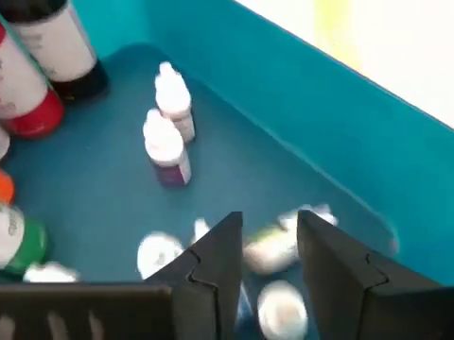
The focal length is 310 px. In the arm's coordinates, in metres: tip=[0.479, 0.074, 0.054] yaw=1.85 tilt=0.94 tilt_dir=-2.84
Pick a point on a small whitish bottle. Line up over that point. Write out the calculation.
Small whitish bottle: pixel (272, 247)
Where the gripper would land: (269, 256)
Offset right in the picture ≈ 0.002 m
Offset up in the picture ≈ 0.004 m
Picture right, in the arm's axes = (cos(yaw), sin(yaw)) = (cos(1.85), sin(1.85)) = (-0.276, 0.961)
Picture up, in the arm's axes = (-sin(yaw), cos(yaw)) = (-0.961, -0.276)
Move = offset right * picture right + offset up * picture up = 0.002 * (-0.276, 0.961) + 0.004 * (-0.961, -0.276) = (-0.004, 0.001) m
Target = tip + move = (0.479, 0.074) + (-0.004, 0.001) = (0.475, 0.075) m
Length of the move = sqrt((-0.004)^2 + 0.001^2) = 0.004 m
Lined up already (within 0.02 m)? 0.004 < 0.02, so yes
